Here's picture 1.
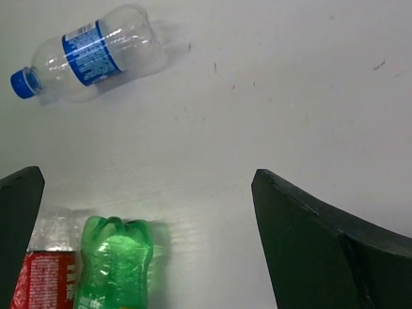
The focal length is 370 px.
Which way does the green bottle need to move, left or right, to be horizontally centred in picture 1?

Right.

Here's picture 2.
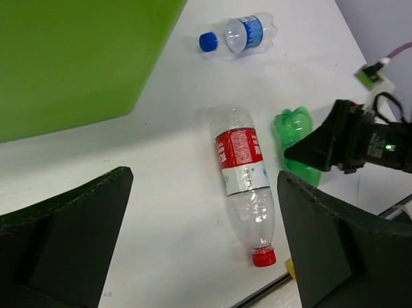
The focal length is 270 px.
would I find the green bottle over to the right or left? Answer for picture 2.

Right.

